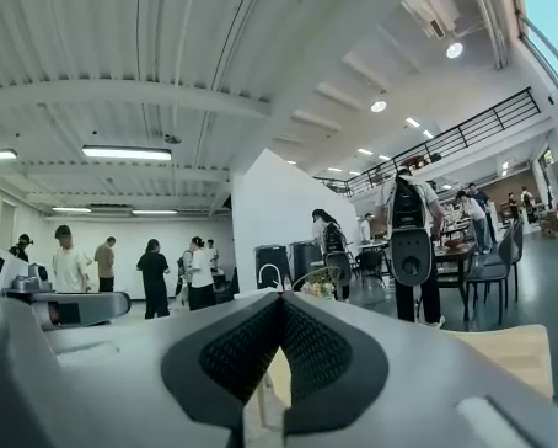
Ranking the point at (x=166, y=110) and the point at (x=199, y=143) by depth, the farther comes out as the point at (x=199, y=143).
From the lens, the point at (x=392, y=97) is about 4.95m away.
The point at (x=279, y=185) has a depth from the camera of 4.16m.
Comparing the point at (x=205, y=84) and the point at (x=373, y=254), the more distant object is the point at (x=373, y=254).
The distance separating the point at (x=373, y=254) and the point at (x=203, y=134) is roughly 3.33m.
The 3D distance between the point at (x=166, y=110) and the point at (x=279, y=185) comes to 2.82m.
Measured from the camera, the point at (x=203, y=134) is 2.25m away.
